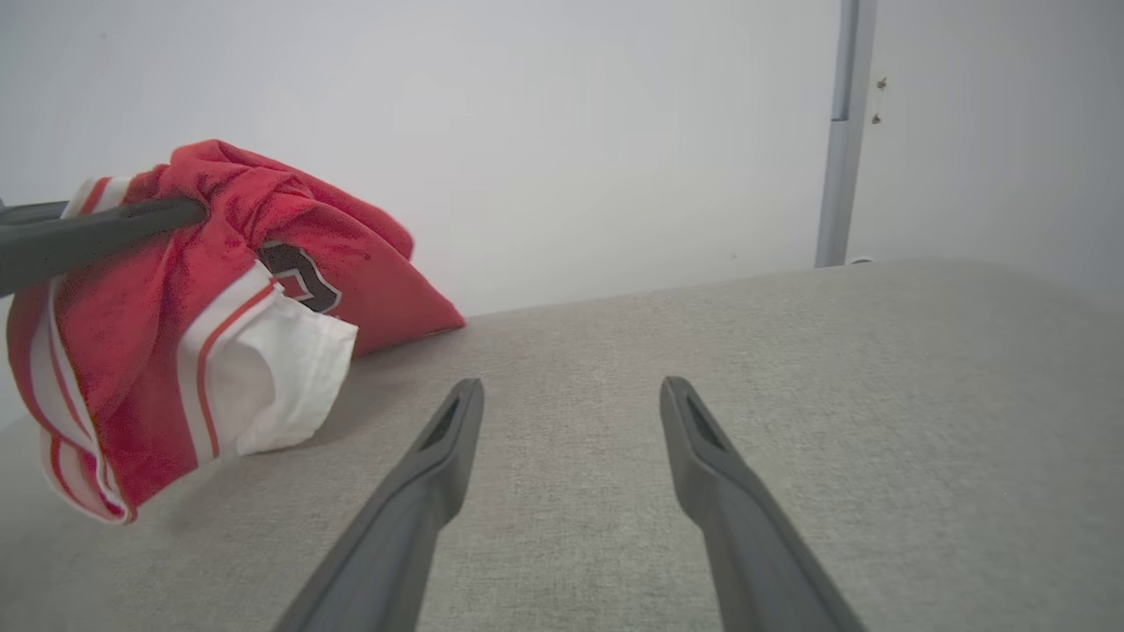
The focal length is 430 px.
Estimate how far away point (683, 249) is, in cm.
56.3
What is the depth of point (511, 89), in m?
0.48
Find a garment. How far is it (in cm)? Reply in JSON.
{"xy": [175, 290], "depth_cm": 21.5}
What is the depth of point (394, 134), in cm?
51.1
